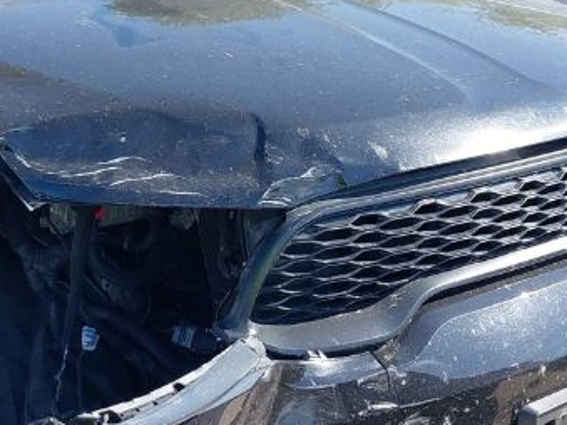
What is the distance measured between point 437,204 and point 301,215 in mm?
279

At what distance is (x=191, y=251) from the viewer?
6.94ft

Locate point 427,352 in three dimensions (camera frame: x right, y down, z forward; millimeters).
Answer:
(240, 233, 2037)

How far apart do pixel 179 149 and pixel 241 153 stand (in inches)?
4.1

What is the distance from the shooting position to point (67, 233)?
2140 millimetres

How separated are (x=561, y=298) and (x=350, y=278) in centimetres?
44

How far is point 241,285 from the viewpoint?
1.96 meters

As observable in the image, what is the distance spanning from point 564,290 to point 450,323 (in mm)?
288

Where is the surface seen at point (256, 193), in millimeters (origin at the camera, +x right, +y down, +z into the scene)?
(-44, -32, 1931)

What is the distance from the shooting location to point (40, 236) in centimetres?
214

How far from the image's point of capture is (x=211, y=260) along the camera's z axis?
2.02 meters

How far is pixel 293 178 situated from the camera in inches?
77.1

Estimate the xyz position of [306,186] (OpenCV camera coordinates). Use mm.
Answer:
(38, -43, 1963)

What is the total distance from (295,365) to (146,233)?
0.42 meters

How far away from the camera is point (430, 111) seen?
2.14 meters

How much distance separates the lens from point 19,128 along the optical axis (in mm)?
1982

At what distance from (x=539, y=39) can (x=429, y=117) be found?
59 cm

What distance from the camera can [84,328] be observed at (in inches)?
82.9
